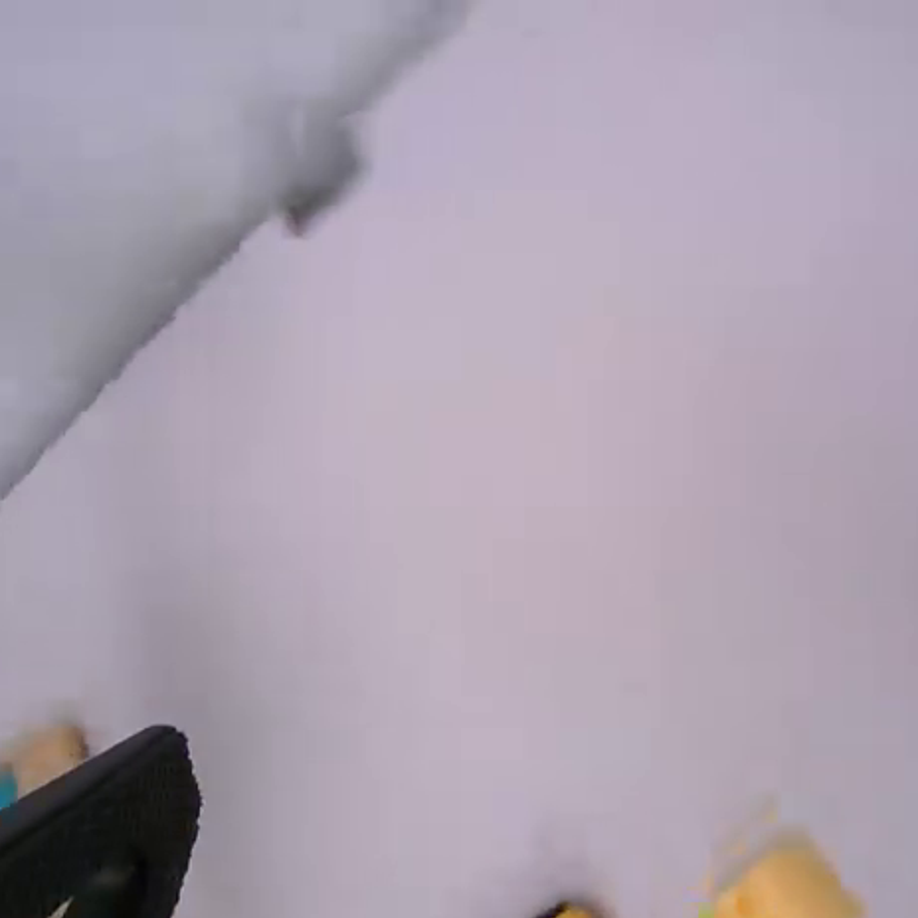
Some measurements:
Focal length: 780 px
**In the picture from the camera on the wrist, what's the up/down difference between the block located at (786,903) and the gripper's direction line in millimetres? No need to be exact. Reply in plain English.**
Looking through the wrist camera, the vertical separation between the gripper's forward line and the block located at (786,903) is 181 mm down.

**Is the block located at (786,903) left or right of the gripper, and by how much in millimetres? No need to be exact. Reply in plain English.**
Seen from the wrist camera, the block located at (786,903) is offset from the fingertips by 80 mm to the right.

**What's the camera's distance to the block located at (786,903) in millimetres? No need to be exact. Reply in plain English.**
Along the camera's viewing axis, the block located at (786,903) is 274 mm out.

